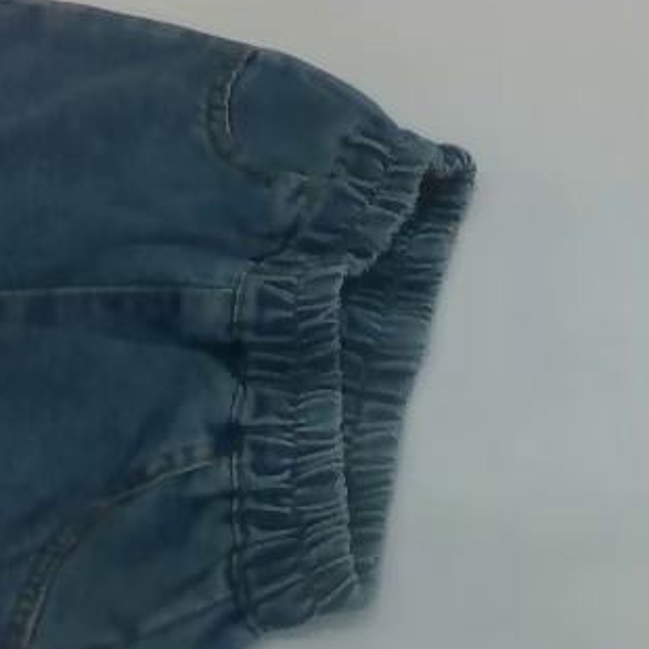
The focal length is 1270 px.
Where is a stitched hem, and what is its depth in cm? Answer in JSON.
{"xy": [338, 306], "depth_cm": 53.2}
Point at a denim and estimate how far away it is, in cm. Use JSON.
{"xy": [49, 294], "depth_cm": 54.1}
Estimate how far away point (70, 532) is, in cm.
48.8
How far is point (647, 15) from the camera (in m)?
0.62
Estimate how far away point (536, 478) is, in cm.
50.3
